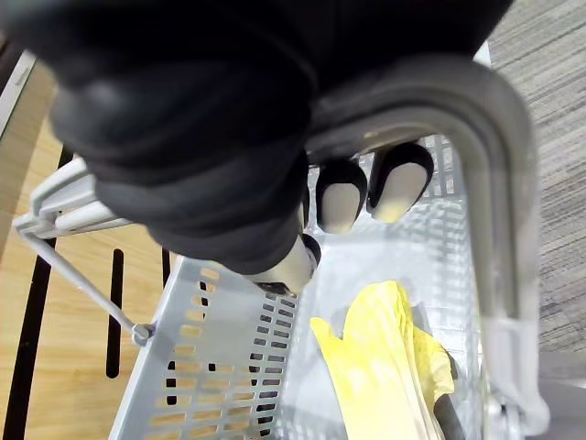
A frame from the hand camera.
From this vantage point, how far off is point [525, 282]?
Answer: about 6.4 centimetres
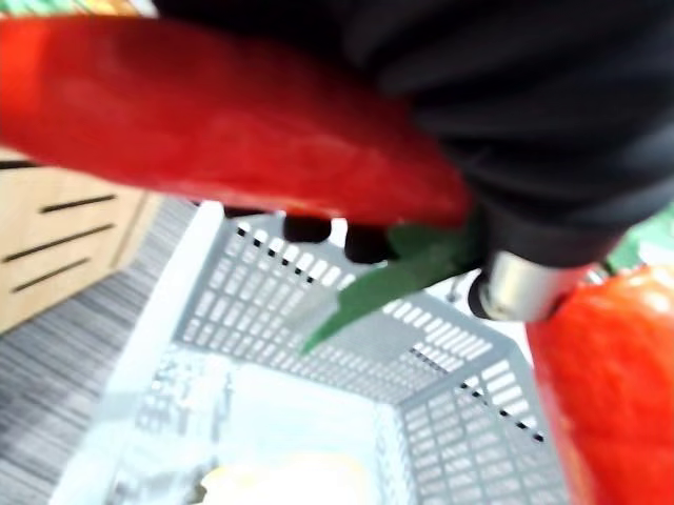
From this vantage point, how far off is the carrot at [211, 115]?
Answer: about 6.3 centimetres
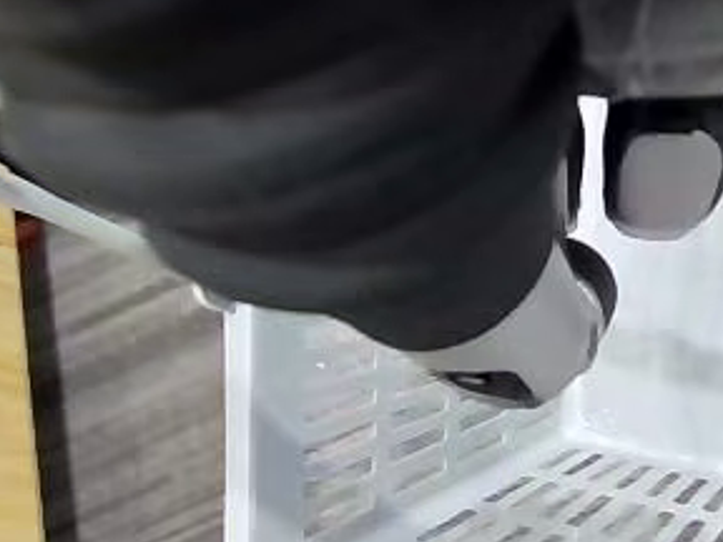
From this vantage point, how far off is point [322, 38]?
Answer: about 5.1 centimetres
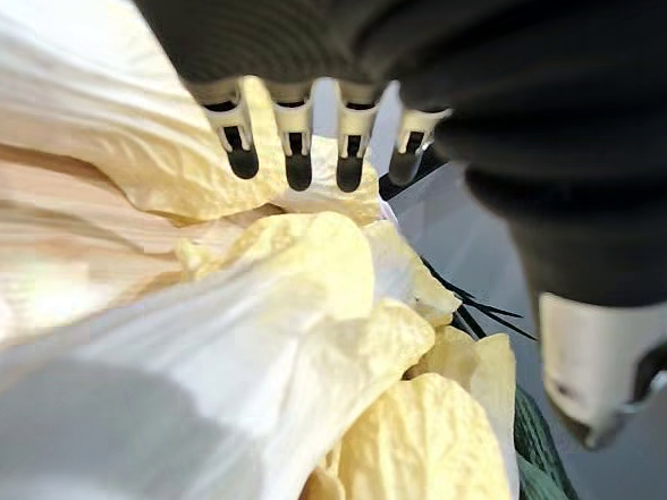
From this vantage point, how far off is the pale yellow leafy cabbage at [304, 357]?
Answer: about 12.9 centimetres
